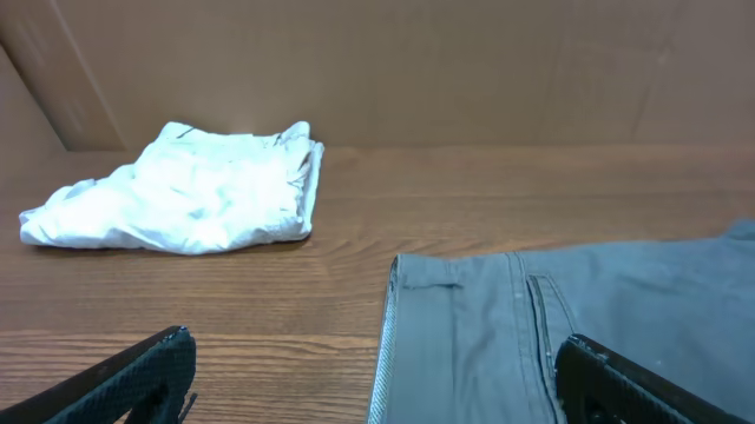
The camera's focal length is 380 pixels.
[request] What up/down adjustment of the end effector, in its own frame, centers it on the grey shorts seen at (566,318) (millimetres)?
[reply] down: 128 mm
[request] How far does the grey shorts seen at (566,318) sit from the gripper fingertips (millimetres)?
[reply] 247 mm
